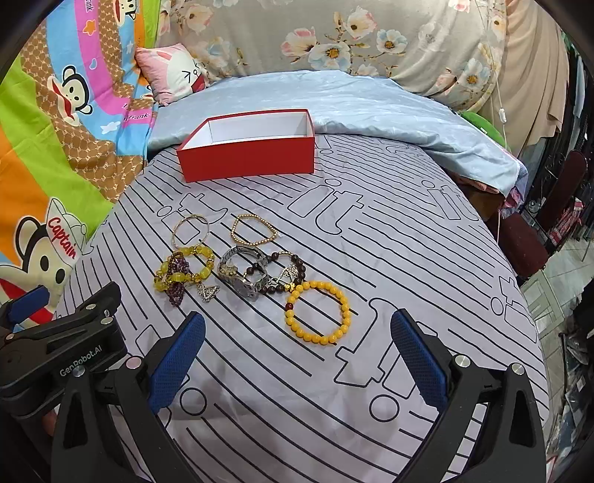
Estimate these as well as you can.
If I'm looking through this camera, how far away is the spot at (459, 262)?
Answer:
24.3 centimetres
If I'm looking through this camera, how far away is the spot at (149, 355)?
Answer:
6.9 centimetres
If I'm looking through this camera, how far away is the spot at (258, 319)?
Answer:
20.8 centimetres
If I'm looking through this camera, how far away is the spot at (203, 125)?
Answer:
41.9 centimetres
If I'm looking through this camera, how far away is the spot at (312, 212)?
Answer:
30.3 centimetres
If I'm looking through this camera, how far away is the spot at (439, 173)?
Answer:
39.4 centimetres
